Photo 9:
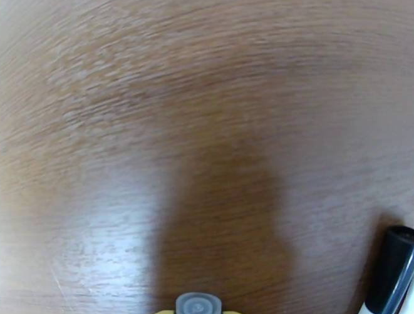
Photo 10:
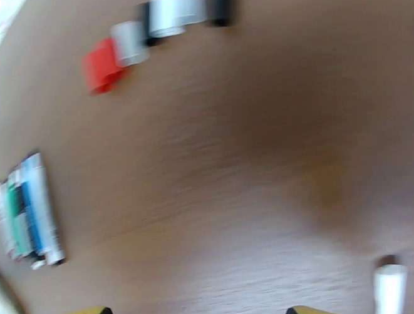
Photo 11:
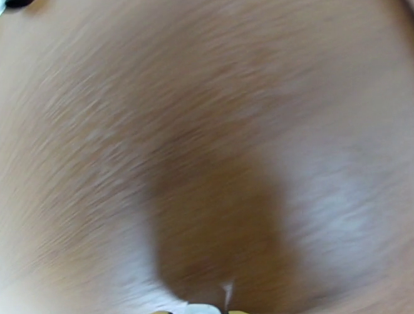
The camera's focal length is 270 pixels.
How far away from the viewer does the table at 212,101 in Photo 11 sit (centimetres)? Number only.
7.9
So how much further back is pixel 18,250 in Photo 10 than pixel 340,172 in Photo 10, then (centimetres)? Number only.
16.9
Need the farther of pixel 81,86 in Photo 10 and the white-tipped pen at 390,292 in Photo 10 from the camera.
pixel 81,86 in Photo 10
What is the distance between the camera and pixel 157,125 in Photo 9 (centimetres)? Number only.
7.4
